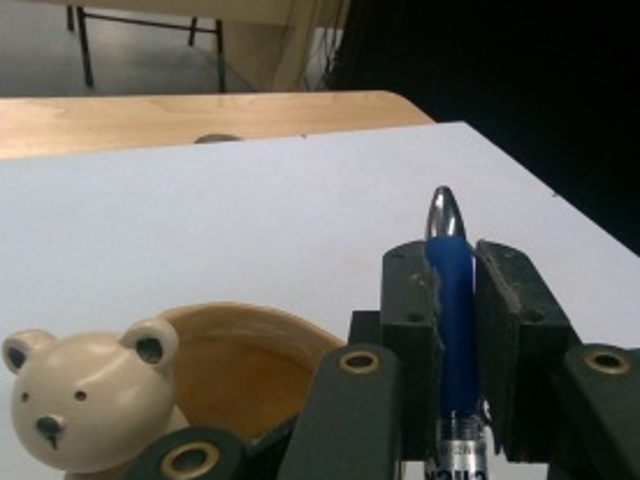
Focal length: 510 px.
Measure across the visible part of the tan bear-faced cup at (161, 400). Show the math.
Physical size ≈ 7.5 cm
Edge pixels: (27, 449), (334, 339)
Size in the image = √((334 − 27)² + (449 − 339)²) = 326 px
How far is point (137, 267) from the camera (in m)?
0.242
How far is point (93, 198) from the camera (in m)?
0.265
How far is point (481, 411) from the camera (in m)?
0.086
